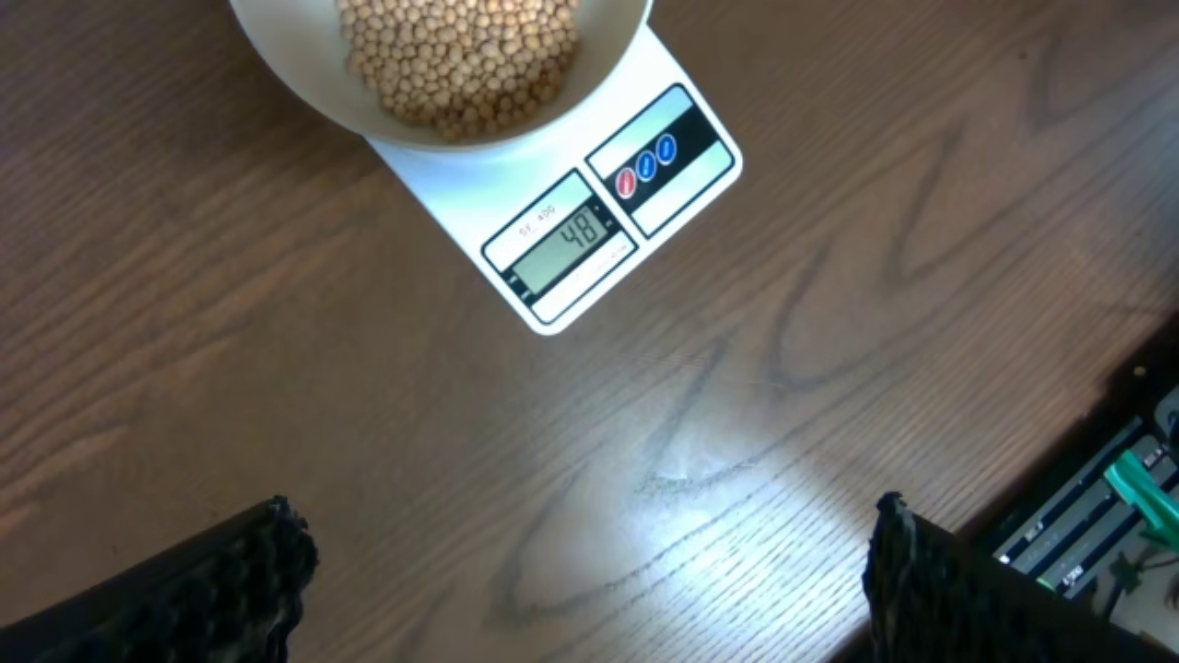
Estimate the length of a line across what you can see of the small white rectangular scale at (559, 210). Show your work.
Actual span ≈ 15.0 cm
Opposite edges: (460, 241), (673, 57)
Span in the image = √((673 − 460)² + (241 − 57)²) = 281 px
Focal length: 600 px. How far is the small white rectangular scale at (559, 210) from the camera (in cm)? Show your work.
Distance = focal length × actual span / span in the image = 600 × 15.0 / 281 = 32.0 cm
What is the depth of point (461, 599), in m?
0.338
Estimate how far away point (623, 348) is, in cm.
34.3
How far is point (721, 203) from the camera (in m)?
0.346
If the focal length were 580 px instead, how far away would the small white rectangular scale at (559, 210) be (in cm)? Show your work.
Distance = focal length × actual span / span in the image = 580 × 15.0 / 281 = 31.0 cm
